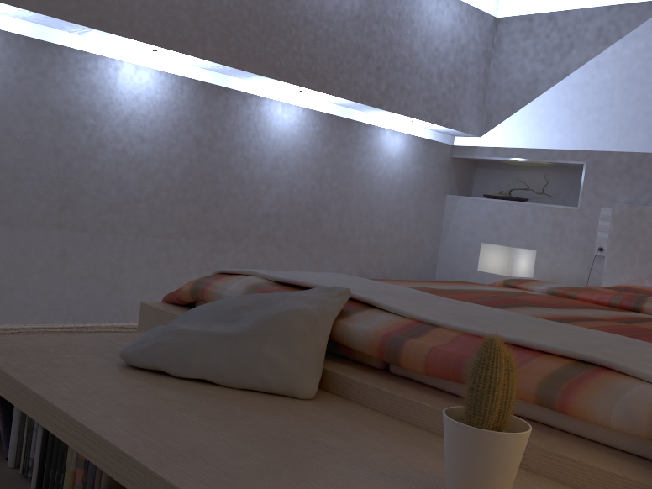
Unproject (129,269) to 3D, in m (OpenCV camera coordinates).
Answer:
(-0.97, 0.12, 3.68)

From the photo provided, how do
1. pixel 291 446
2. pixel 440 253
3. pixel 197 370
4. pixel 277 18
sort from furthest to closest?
pixel 440 253
pixel 277 18
pixel 197 370
pixel 291 446

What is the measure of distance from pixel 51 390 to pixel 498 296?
1.65m

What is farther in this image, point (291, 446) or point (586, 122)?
point (586, 122)

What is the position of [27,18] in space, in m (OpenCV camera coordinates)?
(-1.27, -0.96, 3.14)

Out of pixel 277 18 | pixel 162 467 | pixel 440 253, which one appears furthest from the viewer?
pixel 440 253

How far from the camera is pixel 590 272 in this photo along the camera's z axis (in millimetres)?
4463

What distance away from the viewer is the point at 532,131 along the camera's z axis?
487 centimetres

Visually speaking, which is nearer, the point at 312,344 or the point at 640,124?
the point at 312,344

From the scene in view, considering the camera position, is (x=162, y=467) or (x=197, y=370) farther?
(x=197, y=370)

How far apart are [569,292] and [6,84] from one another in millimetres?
2651

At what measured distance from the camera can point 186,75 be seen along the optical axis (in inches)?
148

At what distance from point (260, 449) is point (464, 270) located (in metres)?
4.02

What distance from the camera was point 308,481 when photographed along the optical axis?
1.21 m

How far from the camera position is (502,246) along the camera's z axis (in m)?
4.36

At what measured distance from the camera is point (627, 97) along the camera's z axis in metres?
4.43

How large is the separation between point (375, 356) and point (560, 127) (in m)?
3.37

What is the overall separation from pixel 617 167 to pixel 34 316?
334 centimetres

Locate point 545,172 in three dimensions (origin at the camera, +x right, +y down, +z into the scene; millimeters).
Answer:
(1513, -495, 5121)

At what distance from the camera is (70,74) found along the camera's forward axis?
11.0 feet

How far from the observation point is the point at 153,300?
3796 millimetres

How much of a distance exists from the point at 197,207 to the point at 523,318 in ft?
7.22

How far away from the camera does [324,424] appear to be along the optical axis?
60.3 inches
